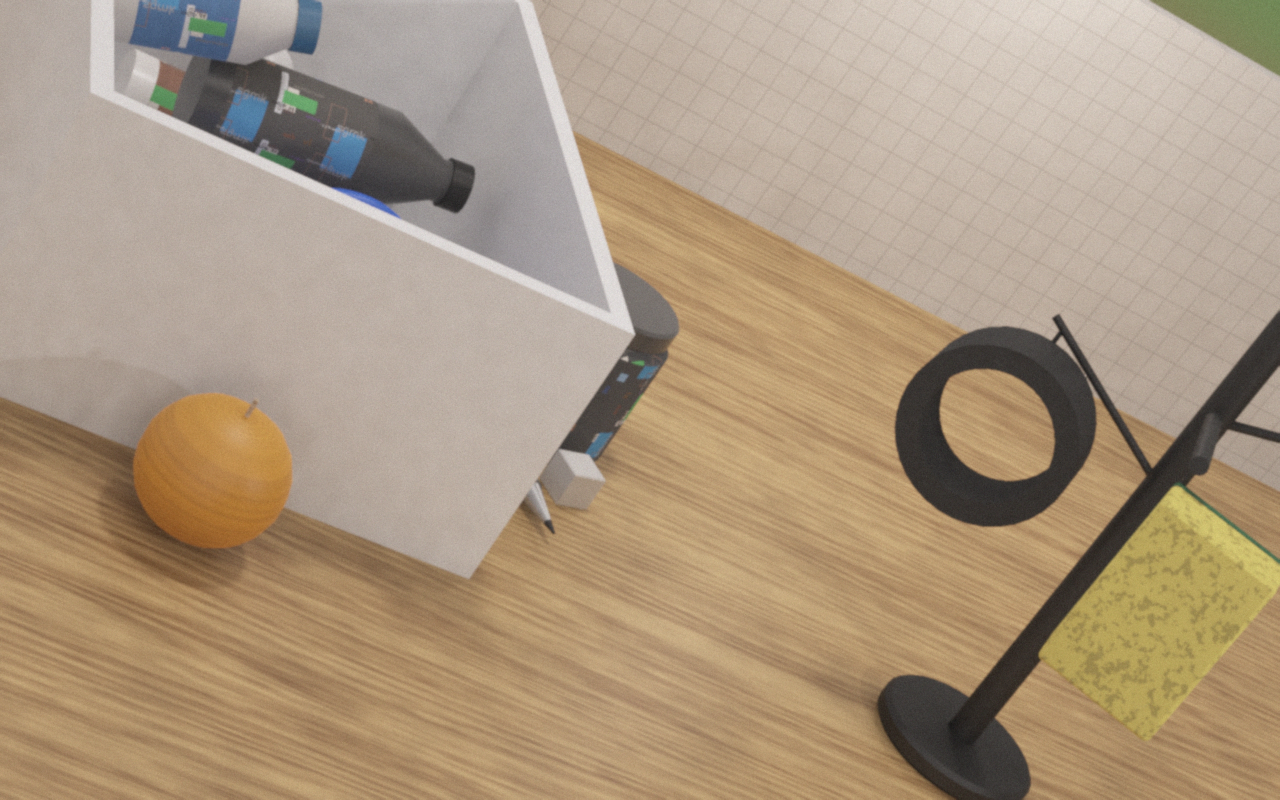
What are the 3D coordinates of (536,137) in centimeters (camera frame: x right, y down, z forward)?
(-6.0, -15.3, 154.9)

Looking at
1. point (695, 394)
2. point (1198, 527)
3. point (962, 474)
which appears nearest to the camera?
point (1198, 527)

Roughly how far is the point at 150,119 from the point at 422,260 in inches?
5.96

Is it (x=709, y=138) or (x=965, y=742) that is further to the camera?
(x=709, y=138)

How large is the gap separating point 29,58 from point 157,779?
1.464 feet

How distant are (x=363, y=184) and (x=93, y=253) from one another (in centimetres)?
26.1

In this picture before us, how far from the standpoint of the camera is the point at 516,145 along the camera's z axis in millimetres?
1573

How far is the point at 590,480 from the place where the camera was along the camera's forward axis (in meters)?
1.54

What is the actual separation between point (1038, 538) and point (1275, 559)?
2.059 feet

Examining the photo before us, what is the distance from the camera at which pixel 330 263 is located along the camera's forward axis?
4.270 feet

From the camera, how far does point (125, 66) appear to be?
1599 millimetres

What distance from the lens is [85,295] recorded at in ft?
4.23

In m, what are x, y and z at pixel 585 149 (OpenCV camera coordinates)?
(-0.042, -0.191, 2.032)

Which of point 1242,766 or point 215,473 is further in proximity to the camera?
point 1242,766

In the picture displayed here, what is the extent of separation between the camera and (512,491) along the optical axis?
139.4 cm

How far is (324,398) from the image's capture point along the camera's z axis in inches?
52.90

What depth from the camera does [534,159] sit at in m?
1.54
